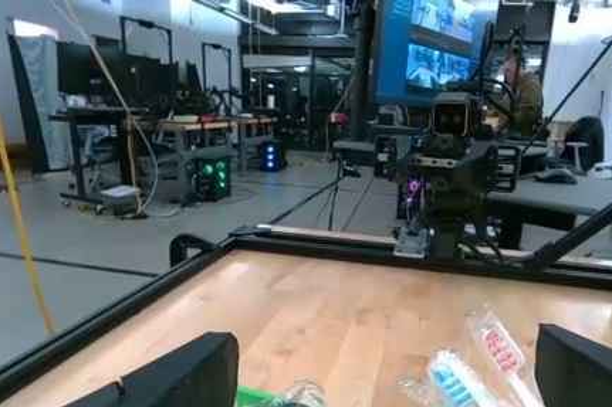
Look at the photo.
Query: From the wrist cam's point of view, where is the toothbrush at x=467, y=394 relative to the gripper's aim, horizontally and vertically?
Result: right by 6.5 cm; down by 11.8 cm
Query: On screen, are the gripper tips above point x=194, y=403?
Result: yes
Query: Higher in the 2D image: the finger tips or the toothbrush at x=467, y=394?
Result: the finger tips
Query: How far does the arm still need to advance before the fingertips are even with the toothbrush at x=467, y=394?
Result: around 13.9 cm
